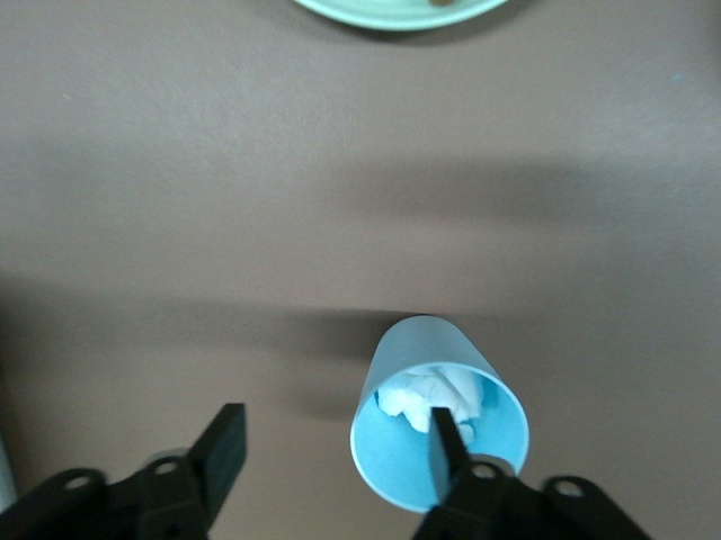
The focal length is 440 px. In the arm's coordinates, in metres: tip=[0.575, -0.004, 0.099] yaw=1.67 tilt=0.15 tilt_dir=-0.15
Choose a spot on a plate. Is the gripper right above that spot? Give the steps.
Plate: at (372, 17)
Where the gripper would land: (353, 337)
Offset right in the image: about 0.015 m
Offset up in the image: about 0.168 m
Image right, in the arm's axes = (cos(yaw), sin(yaw)) = (cos(1.67), sin(1.67)) = (-0.099, 0.995)
Image up, in the arm's axes = (-sin(yaw), cos(yaw)) = (-0.995, -0.099)
Move = offset right * image right + offset up * image up = 0.015 * (-0.099, 0.995) + 0.168 * (-0.995, -0.099) = (-0.169, -0.002) m
New position = tip + move = (0.575, -0.004) + (-0.169, -0.002) = (0.406, -0.006) m
Distance to move = sqrt((-0.169)^2 + (-0.002)^2) = 0.169 m
Lined up (within 0.02 m)? 0.169 >= 0.02, so no
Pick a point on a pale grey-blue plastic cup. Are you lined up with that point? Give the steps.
Pale grey-blue plastic cup: at (389, 450)
Where the gripper would land: (353, 337)
Offset right in the image: about 0.020 m
Offset up in the image: about -0.034 m
Image right, in the arm's axes = (cos(yaw), sin(yaw)) = (cos(1.67), sin(1.67)) = (-0.099, 0.995)
Image up, in the arm's axes = (-sin(yaw), cos(yaw)) = (-0.995, -0.099)
Move = offset right * image right + offset up * image up = 0.020 * (-0.099, 0.995) + (-0.034) * (-0.995, -0.099) = (0.032, 0.023) m
New position = tip + move = (0.575, -0.004) + (0.032, 0.023) = (0.607, 0.019) m
Distance to move = sqrt(0.032^2 + 0.023^2) = 0.039 m
Lined up (within 0.02 m)? 0.039 >= 0.02, so no
